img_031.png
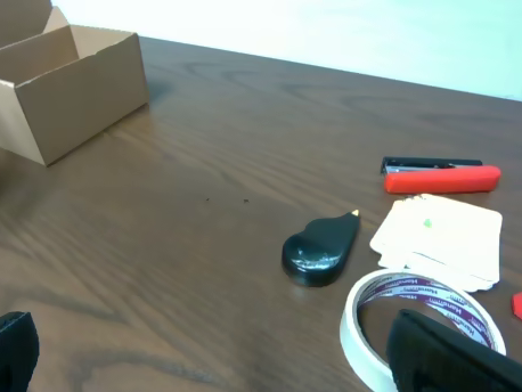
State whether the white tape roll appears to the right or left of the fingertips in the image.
right
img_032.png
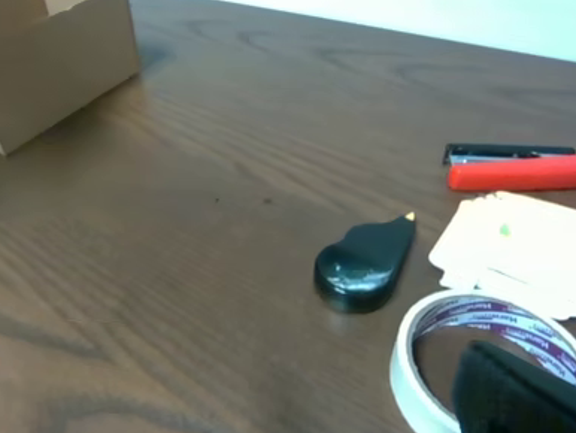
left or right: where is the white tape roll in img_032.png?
right
